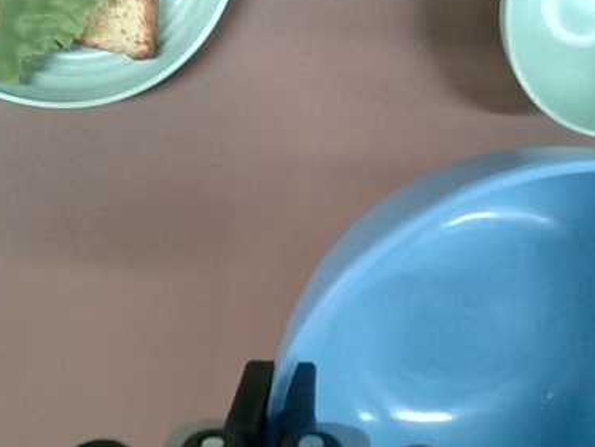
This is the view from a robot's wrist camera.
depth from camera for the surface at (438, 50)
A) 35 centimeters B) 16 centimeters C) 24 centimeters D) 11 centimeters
A) 35 centimeters
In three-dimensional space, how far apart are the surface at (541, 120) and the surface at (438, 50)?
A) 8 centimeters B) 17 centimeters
A) 8 centimeters
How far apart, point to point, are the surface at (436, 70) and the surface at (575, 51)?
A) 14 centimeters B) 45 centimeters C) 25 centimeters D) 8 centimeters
D) 8 centimeters
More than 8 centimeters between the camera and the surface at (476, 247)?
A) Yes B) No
A) Yes
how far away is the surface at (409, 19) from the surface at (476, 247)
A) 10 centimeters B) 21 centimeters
B) 21 centimeters
